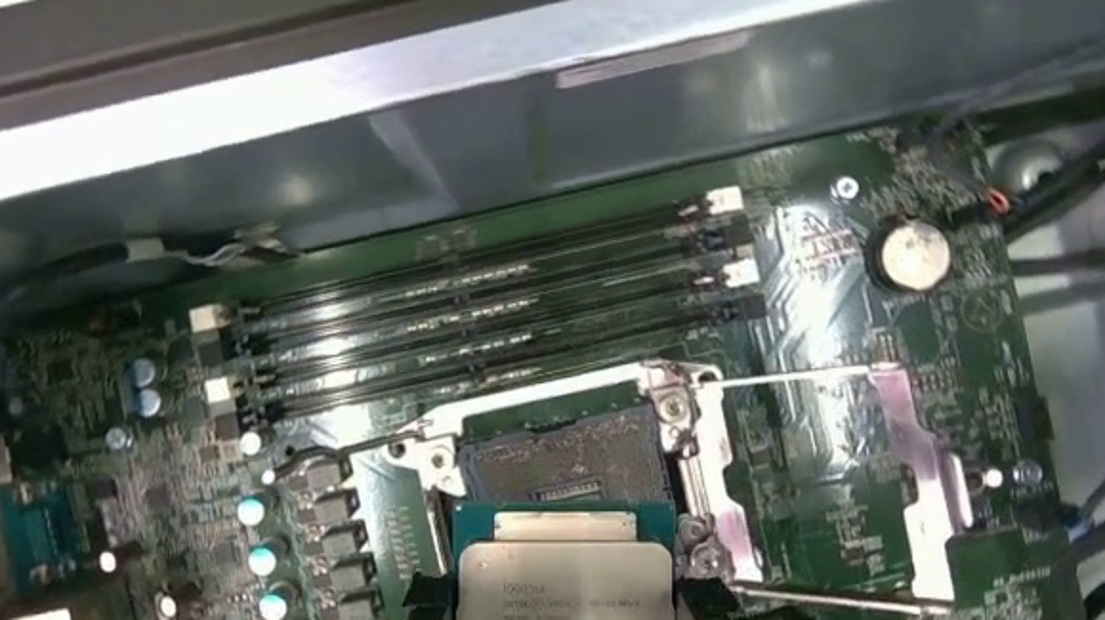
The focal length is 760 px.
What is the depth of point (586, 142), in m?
0.173
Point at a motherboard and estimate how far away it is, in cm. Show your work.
Location: (766, 342)
Endpoints: (11, 576), (1045, 416)
Size in pixels = √((1045 − 11)² + (576 − 416)²) = 1046 px
Physical size ≈ 30.7 cm
Depth = focal length × physical size ÷ size in pixels = 760 × 30.7 ÷ 1046 = 22.3 cm
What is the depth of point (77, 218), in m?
0.150
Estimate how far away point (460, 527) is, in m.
0.148
